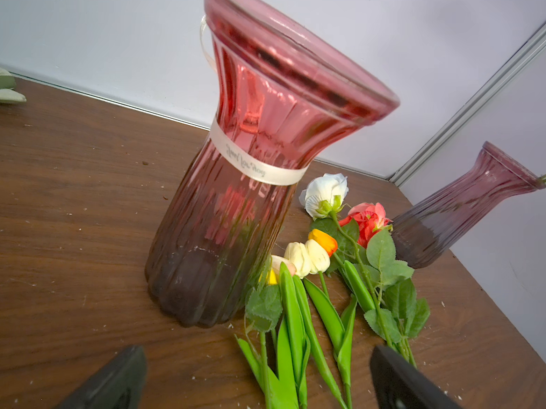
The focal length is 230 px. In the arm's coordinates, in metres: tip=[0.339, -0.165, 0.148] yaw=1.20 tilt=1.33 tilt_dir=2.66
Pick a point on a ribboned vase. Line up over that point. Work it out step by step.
Ribboned vase: pixel (246, 207)
Spot straight below the gripper: below the image
Offset right in the image ≈ -0.011 m
Offset up in the image ≈ 0.069 m
Image right, in the arm's axes = (cos(yaw), sin(yaw)) = (cos(1.20), sin(1.20)) = (0.362, 0.932)
Image up, in the arm's axes = (-sin(yaw), cos(yaw)) = (-0.932, 0.362)
Move = offset right × image right + offset up × image up = -0.011 × (0.362, 0.932) + 0.069 × (-0.932, 0.362) = (-0.068, 0.015) m
New position = tip + move = (0.339, -0.165) + (-0.068, 0.015) = (0.271, -0.150) m
Length of the move = √((-0.068)² + 0.015²) = 0.070 m
Lined up to begin with (within 0.02 m)? 0.070 ≥ 0.02, so no
